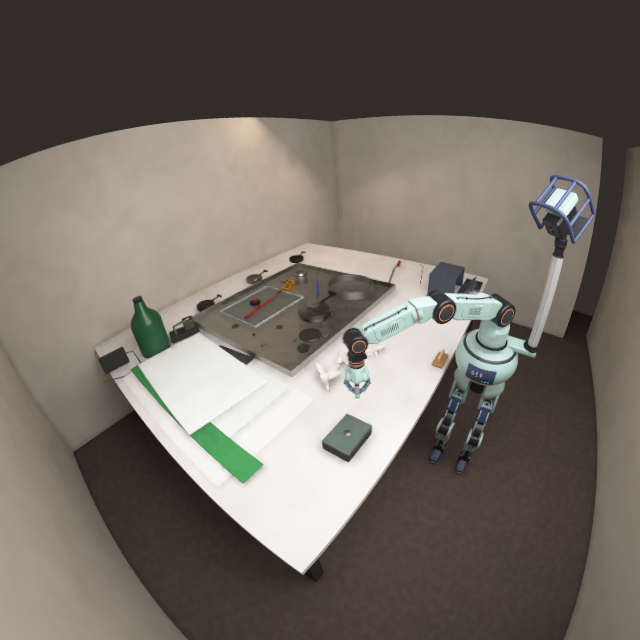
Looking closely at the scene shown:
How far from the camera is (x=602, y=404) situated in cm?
171.6

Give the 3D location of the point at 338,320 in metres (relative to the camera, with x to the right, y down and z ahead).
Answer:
(0.124, 0.003, 2.020)

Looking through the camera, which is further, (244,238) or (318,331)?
(244,238)

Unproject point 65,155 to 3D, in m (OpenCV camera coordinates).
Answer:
(-1.761, -1.139, 1.333)

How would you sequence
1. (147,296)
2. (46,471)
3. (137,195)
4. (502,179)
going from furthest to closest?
1. (502,179)
2. (147,296)
3. (137,195)
4. (46,471)

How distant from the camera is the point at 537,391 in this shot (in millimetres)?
2173

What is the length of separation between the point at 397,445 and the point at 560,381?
2259 mm

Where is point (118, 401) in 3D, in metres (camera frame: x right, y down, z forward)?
(-1.786, 0.722, 2.194)

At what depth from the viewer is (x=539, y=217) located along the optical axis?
2.448 meters

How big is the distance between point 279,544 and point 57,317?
211.7 centimetres

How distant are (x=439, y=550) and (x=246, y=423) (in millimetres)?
1300

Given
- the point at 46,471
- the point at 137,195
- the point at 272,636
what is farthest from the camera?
the point at 137,195

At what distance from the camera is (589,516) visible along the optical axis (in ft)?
3.621

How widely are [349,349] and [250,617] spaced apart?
1.508 m

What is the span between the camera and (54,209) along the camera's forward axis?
141.0cm

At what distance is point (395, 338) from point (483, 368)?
2.135 feet

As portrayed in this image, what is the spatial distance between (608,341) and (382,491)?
2.556 m

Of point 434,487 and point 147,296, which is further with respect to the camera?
point 147,296

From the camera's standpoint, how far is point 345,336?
103.1 cm

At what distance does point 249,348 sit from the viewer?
5.928 ft

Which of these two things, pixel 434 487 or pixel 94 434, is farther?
pixel 94 434

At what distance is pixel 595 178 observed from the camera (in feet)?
6.062

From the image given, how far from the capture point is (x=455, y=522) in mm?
1386
